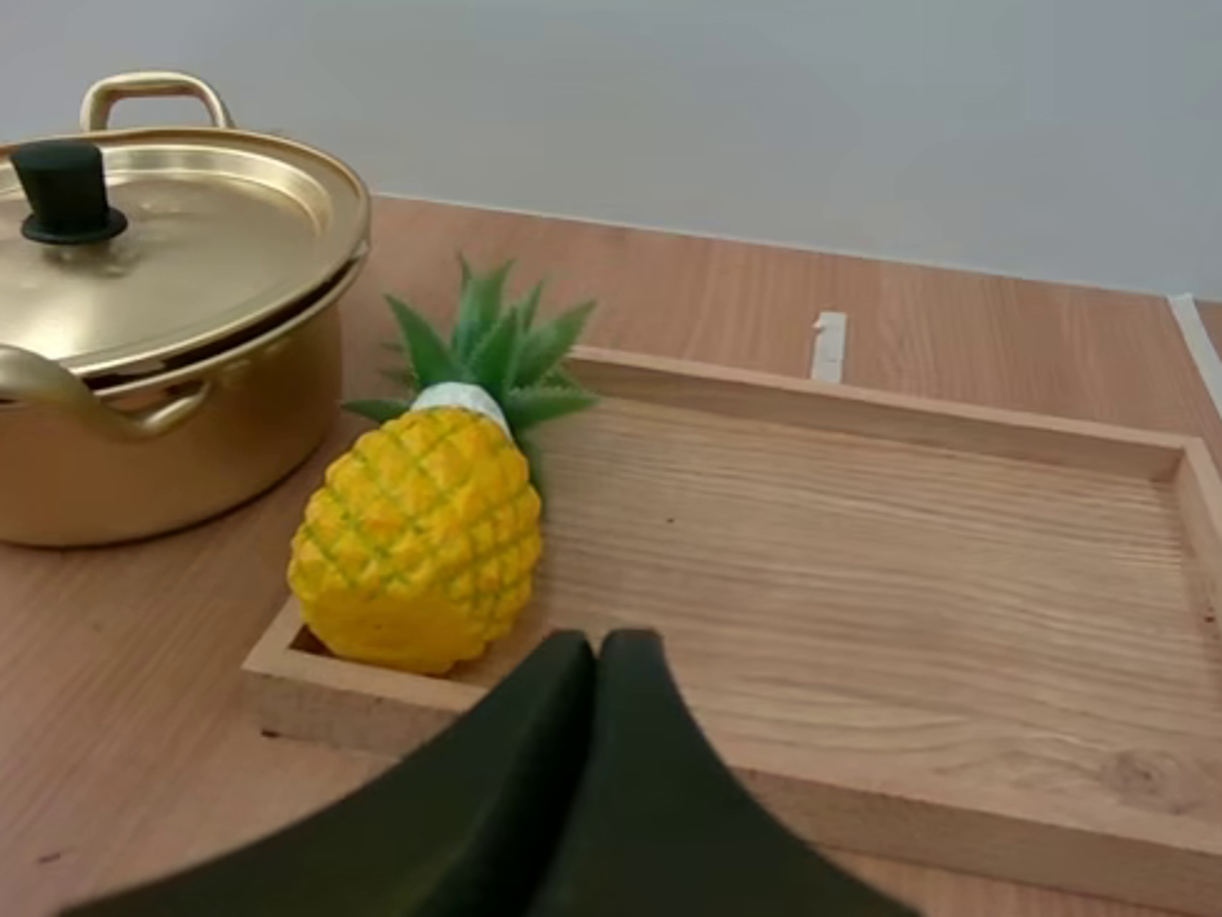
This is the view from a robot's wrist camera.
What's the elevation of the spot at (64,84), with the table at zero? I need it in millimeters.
40mm
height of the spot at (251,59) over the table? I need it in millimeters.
64mm
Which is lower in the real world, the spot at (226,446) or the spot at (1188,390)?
The spot at (1188,390)
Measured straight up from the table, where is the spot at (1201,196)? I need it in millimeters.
51mm
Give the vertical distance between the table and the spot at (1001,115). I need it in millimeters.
77mm
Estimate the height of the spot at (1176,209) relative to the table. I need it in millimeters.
44mm
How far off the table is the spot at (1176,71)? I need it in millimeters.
104mm
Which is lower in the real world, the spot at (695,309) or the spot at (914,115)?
The spot at (695,309)
